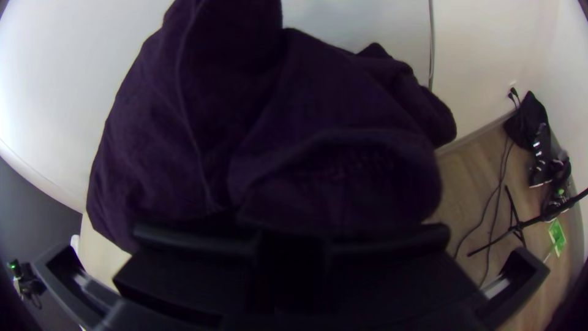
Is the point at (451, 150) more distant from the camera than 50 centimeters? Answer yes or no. Yes
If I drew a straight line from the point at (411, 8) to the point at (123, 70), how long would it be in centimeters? 59.0 centimeters
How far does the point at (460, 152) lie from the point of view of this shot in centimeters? 88.5 centimeters
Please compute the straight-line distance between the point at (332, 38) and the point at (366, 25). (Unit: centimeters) 7.1 centimeters
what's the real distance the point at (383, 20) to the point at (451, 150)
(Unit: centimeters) 95.1 centimeters
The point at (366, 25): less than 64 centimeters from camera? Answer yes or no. Yes
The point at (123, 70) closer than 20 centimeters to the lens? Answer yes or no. No
